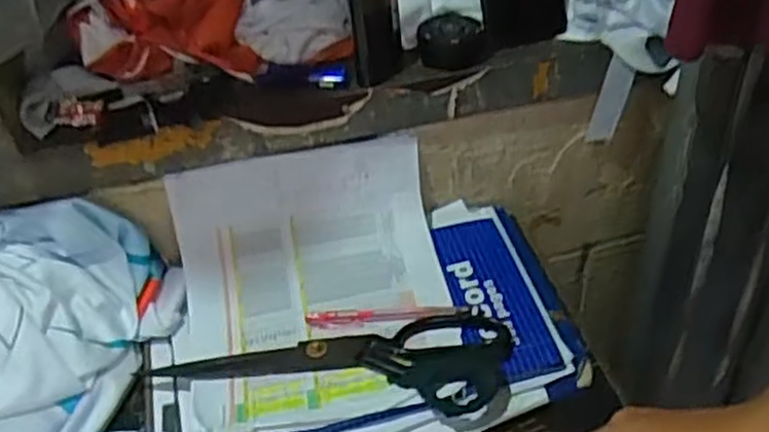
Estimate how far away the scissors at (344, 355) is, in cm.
60.5
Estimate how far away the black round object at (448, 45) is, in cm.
65.8
